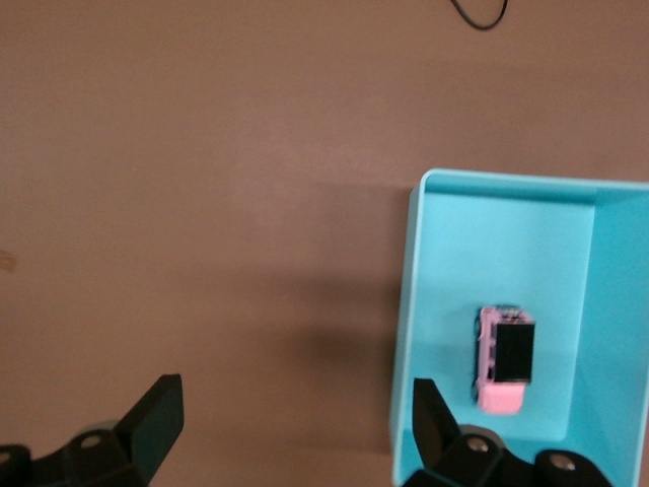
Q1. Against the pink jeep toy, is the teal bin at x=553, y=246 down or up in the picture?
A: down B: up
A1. B

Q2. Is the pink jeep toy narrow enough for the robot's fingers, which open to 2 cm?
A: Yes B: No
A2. B

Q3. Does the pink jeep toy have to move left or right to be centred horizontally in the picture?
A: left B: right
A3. A

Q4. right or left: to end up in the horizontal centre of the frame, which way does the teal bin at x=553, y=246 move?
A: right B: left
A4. B

